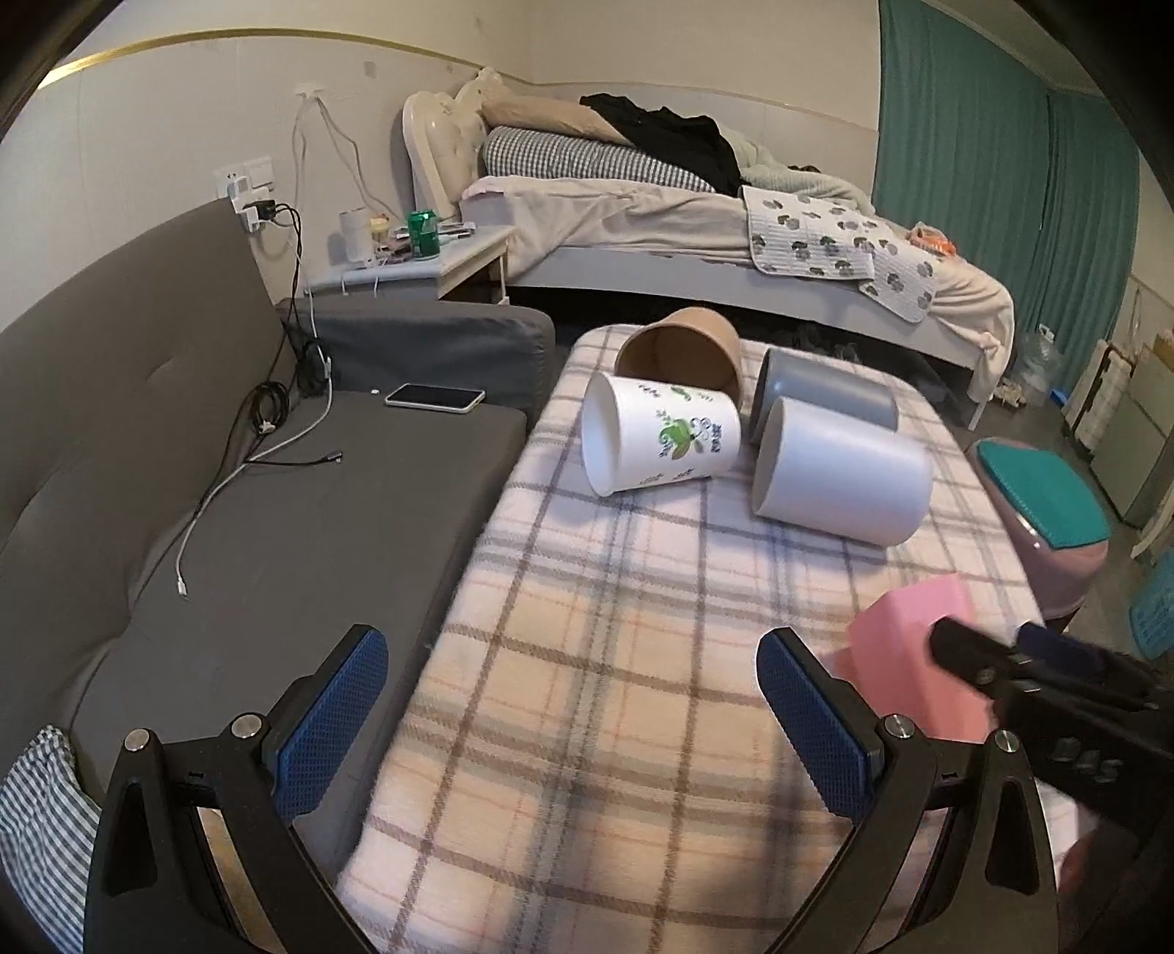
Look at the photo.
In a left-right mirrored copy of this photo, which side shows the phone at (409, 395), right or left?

Right

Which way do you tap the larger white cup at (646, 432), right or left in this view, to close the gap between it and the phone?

Left

